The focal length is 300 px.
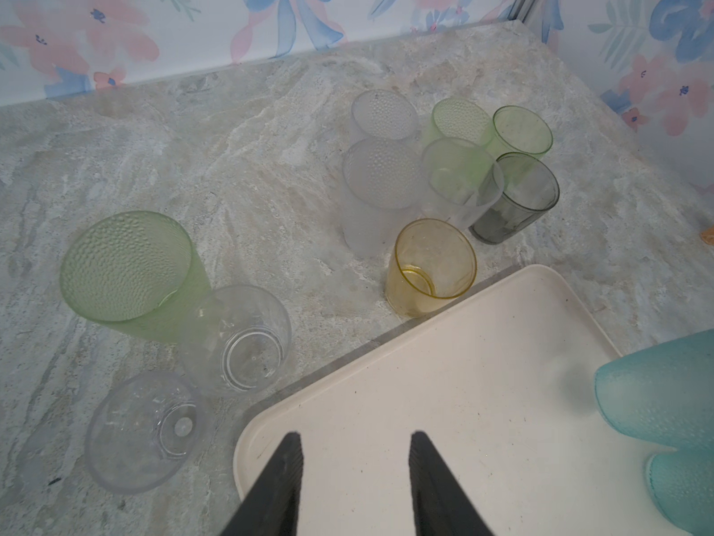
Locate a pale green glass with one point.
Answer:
(132, 269)

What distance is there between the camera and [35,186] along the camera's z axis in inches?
12.60

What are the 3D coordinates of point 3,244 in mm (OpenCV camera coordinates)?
(-338, -21, 290)

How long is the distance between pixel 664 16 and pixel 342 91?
0.53 meters

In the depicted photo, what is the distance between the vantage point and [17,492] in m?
0.22

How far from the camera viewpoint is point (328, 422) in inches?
10.24

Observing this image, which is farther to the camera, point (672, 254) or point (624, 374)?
point (672, 254)

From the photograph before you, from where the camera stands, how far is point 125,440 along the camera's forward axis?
0.24 metres

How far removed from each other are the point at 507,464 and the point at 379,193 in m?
0.25

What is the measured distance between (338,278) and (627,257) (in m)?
0.39

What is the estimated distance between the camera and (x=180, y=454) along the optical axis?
239 millimetres

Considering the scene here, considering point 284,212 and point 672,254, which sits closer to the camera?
point 284,212

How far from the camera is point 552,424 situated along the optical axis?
0.29 meters

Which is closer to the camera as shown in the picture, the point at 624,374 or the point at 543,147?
the point at 624,374

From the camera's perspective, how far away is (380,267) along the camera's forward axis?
0.34 metres

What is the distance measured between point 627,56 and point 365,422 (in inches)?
28.68

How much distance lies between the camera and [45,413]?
0.782 feet

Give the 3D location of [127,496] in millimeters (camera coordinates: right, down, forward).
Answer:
(-173, 161, 224)
